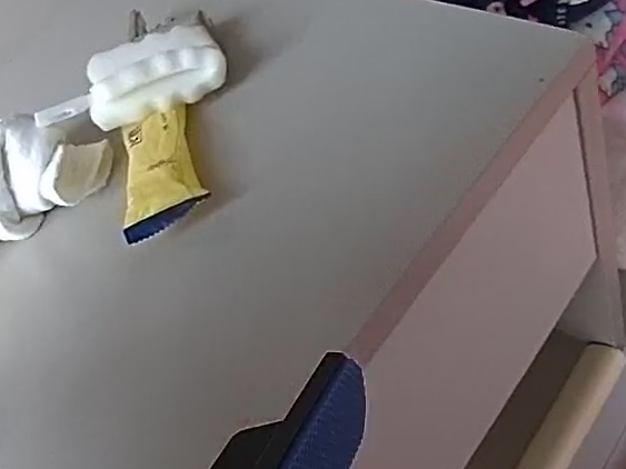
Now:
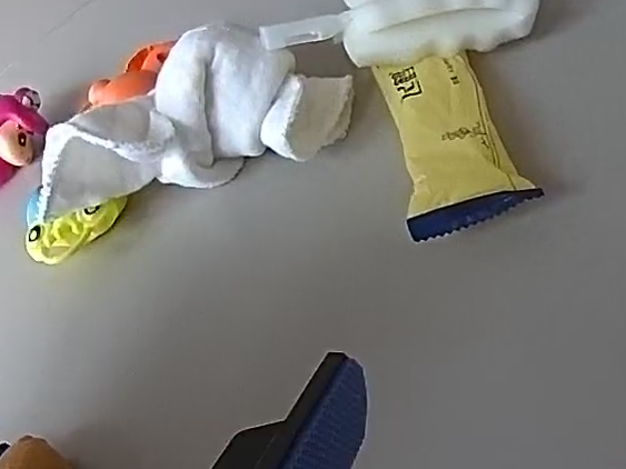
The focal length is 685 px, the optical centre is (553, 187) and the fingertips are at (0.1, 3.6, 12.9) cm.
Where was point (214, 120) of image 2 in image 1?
[12, 186]
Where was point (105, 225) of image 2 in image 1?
out of view
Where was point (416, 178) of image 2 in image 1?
[129, 201]
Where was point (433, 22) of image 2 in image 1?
[147, 88]
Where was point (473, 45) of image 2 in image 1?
[182, 99]
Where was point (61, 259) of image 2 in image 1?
out of view
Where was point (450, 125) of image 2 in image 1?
[154, 159]
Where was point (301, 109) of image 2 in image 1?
[65, 168]
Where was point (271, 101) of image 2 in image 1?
[45, 166]
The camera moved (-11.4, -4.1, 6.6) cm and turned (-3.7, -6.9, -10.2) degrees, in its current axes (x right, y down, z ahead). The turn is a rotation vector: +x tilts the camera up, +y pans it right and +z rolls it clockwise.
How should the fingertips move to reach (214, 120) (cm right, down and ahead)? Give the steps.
Match in image 1: (12, 186)
Lens distortion: too large to triangulate
Depth by eye ≈ 24.6 cm
Right of the camera ≈ -13.4 cm
Down from the camera ≈ -2.6 cm
From the fingertips = (right, down, depth) - fingertips = (-13.4, -2.6, 24.6) - (0.1, 3.6, 12.9) = (-13.5, -6.2, 11.7) cm
Would closing now pinch that exact spot? no
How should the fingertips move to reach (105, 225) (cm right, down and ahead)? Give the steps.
Match in image 1: out of view, so can't triangulate
Depth by eye ≈ 24.6 cm
Right of the camera ≈ -19.1 cm
Down from the camera ≈ 1.6 cm
From the fingertips = (right, down, depth) - fingertips = (-19.1, 1.6, 24.6) - (0.1, 3.6, 12.9) = (-19.2, -2.0, 11.7) cm
Would closing now pinch that exact spot? no
